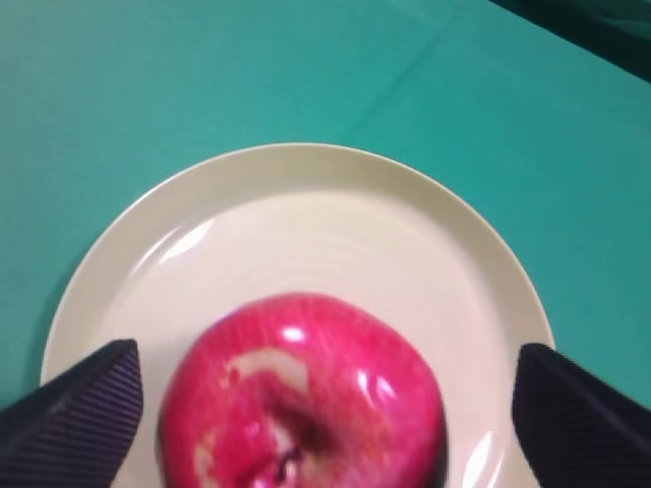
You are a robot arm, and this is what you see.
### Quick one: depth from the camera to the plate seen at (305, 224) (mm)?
226 mm

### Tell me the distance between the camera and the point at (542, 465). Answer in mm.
108 mm

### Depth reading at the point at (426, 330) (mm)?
207 mm

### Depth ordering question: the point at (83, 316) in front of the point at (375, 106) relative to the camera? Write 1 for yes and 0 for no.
1

